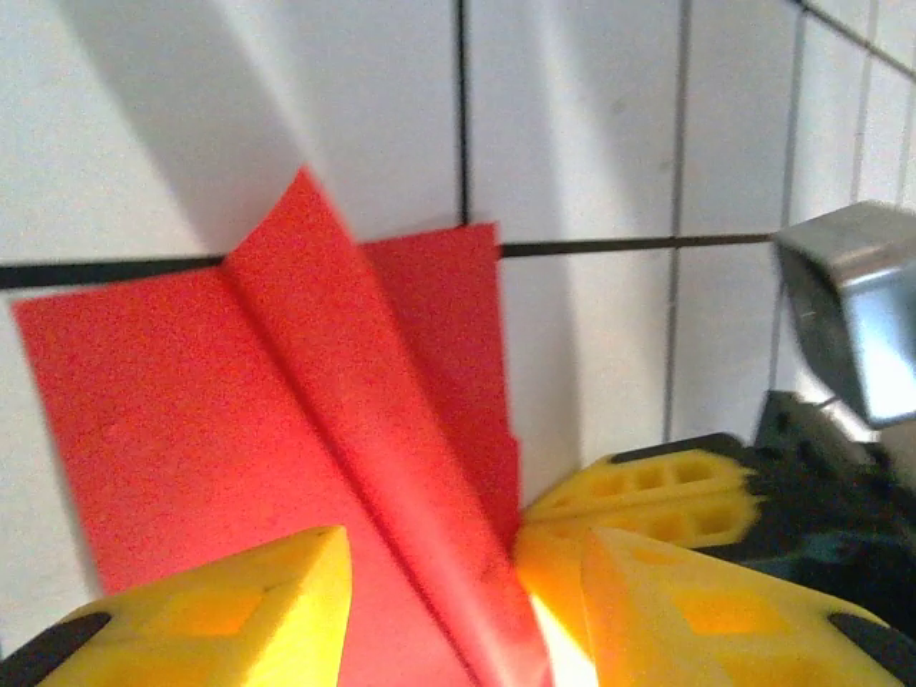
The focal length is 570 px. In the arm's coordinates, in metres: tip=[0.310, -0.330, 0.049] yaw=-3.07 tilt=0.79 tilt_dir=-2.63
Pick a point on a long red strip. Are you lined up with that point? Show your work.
Long red strip: pixel (296, 268)
Where the gripper would land, going straight down: (341, 485)
Offset right in the picture ≈ -0.010 m
Offset up in the picture ≈ 0.047 m
Picture right, in the arm's axes = (cos(yaw), sin(yaw)) = (cos(-3.07), sin(-3.07)) = (-0.997, -0.072)
Picture up, in the arm's axes = (-sin(yaw), cos(yaw)) = (0.072, -0.997)
Move = offset right × picture right + offset up × picture up = -0.010 × (-0.997, -0.072) + 0.047 × (0.072, -0.997) = (0.013, -0.046) m
New position = tip + move = (0.310, -0.330) + (0.013, -0.046) = (0.323, -0.376) m
Distance to move = √(0.013² + (-0.046)²) = 0.048 m
Lined up (within 0.02 m)? 0.048 ≥ 0.02, so no
